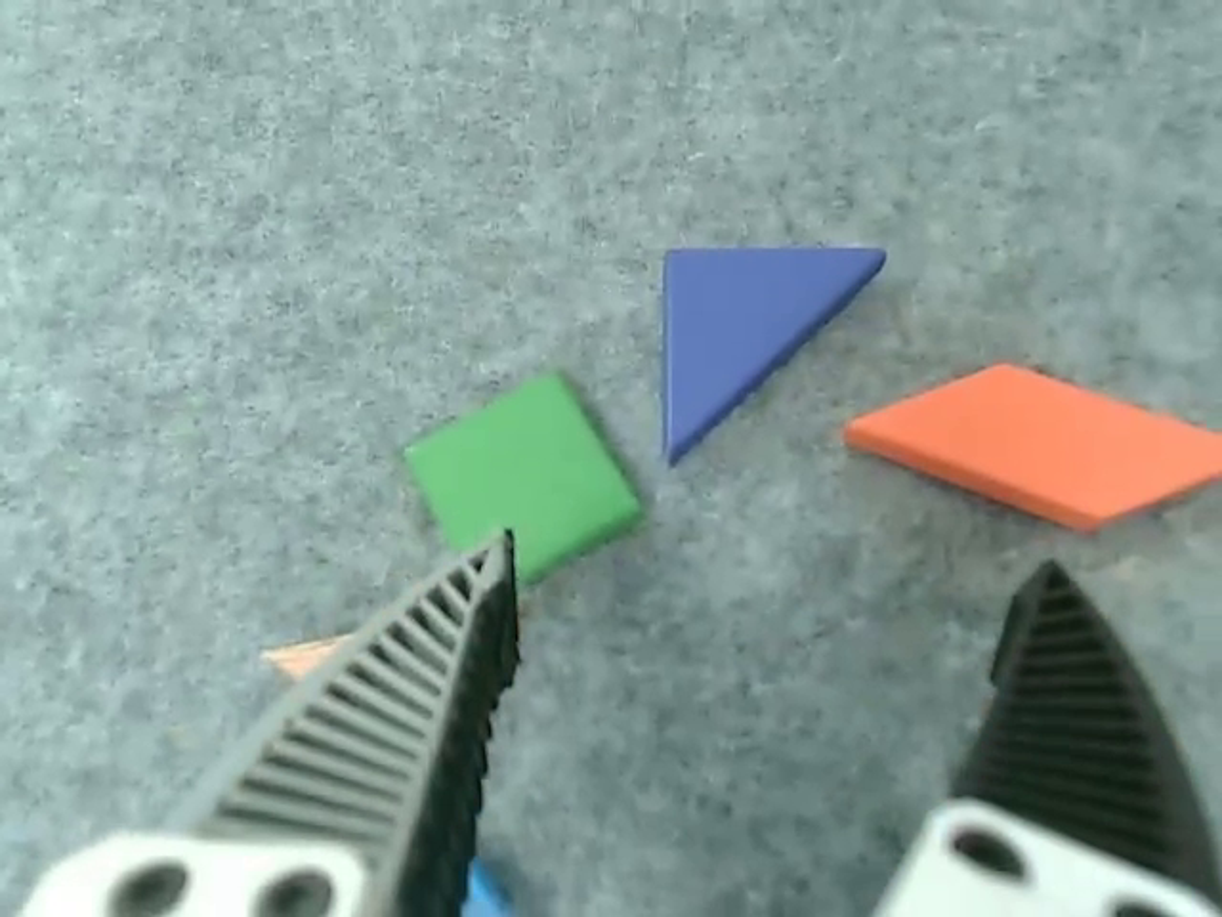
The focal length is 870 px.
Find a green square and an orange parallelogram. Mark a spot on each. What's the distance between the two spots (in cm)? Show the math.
Green square: pixel (520, 472), depth ~ 15.7 cm
Orange parallelogram: pixel (1041, 444), depth ~ 15.4 cm
Offset in the image plane ~ 9.2 cm
Depth offset = 15.7 - 15.4 = 0.3 cm
Straight-line distance = sqrt(offset in the image plane**2 + depth offset**2) = sqrt(9.2**2 + 0.3**2) = 9.2 cm
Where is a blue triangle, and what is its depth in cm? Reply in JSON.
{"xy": [745, 325], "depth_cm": 16.7}
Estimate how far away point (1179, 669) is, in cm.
15.2
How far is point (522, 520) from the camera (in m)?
0.153
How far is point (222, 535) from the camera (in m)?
0.165
